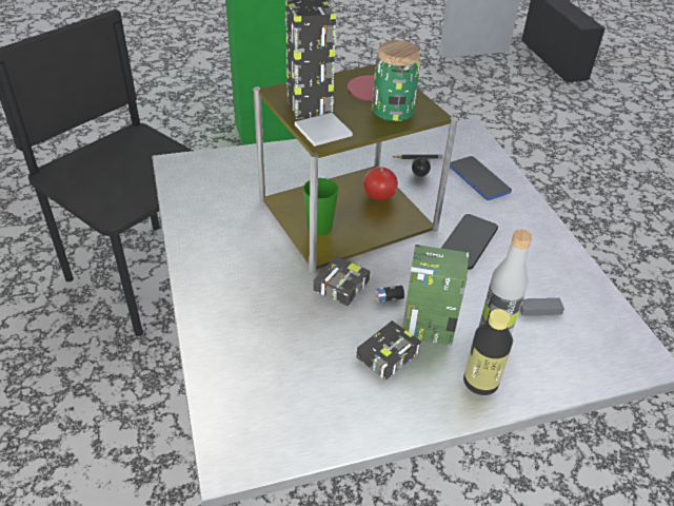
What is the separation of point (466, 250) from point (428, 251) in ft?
0.854

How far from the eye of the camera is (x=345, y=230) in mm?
1376

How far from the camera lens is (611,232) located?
268.4 centimetres

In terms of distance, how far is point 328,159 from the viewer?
157.9 cm

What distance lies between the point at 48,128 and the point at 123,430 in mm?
929

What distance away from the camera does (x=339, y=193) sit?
146.8 cm

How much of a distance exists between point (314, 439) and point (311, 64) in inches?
24.21

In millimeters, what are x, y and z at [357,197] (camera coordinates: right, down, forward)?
(45, -121, 1459)

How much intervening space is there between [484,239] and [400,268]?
199 mm

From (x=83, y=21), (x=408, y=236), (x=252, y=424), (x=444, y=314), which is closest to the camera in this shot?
(x=252, y=424)

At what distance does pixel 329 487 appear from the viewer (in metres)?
1.826

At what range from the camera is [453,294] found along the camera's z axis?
3.557 ft

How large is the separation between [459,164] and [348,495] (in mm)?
937

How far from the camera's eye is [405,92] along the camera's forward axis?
3.816 feet

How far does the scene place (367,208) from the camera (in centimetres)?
143.3

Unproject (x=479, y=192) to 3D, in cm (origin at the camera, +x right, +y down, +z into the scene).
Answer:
(32.3, -13.7, 149.4)

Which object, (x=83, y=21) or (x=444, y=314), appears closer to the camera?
(x=444, y=314)

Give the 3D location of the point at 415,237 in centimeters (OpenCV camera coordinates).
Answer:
(16.4, -3.2, 138.0)

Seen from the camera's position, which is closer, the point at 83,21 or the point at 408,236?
the point at 408,236

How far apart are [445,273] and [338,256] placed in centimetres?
27.8

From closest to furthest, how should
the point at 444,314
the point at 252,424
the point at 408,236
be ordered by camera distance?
the point at 252,424
the point at 444,314
the point at 408,236

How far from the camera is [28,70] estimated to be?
6.265 feet
